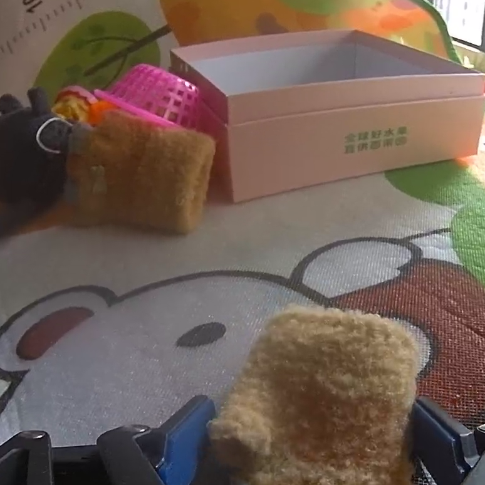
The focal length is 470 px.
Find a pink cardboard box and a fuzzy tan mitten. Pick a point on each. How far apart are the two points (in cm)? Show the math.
Pink cardboard box: pixel (301, 109), depth ≈ 26.3 cm
Fuzzy tan mitten: pixel (311, 426), depth ≈ 13.6 cm
Offset across the image ≈ 14.8 cm
Depth offset = 26.3 − 13.6 = 12.7 cm
Total distance = √(offset across the image² + depth offset²) = √(14.8² + 12.7²) = 19.5 cm
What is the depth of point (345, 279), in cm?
22.8
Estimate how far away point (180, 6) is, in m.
0.46
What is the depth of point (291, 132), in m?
0.27
